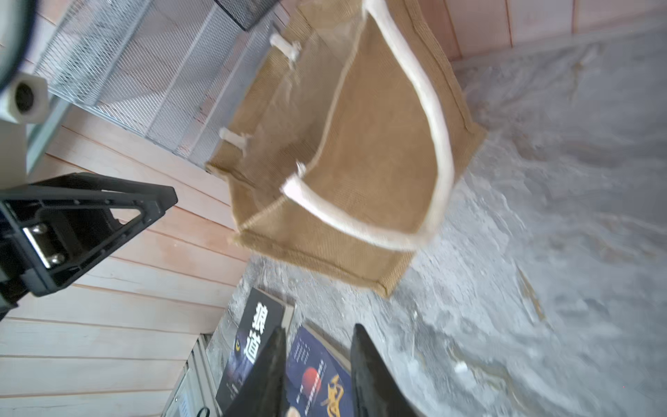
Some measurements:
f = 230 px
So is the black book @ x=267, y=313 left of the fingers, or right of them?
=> Left.
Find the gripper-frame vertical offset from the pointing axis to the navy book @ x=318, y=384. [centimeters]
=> Down by 27 cm.
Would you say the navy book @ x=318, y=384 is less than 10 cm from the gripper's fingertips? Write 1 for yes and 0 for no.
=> 0
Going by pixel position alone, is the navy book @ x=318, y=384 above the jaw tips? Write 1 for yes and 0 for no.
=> 0.
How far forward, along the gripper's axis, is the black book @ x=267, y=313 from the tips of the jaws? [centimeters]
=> 26 cm.
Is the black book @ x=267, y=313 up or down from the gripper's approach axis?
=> Down.
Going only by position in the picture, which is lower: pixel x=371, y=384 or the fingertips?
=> Pixel x=371, y=384.
